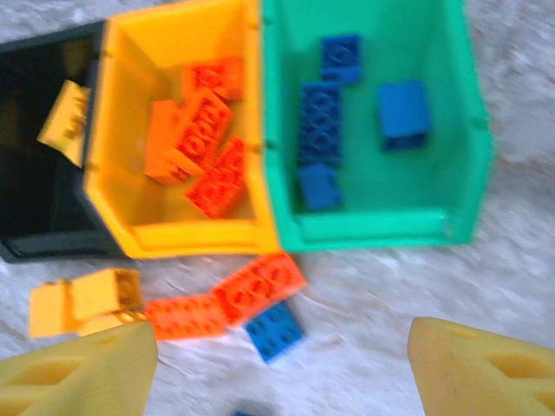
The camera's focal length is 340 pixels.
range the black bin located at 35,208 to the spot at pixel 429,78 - 34.7 cm
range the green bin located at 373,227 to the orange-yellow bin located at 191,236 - 12.5 cm
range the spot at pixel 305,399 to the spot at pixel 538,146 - 24.3 cm
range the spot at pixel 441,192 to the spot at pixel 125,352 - 21.4 cm
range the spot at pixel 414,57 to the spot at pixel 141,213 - 24.6 cm
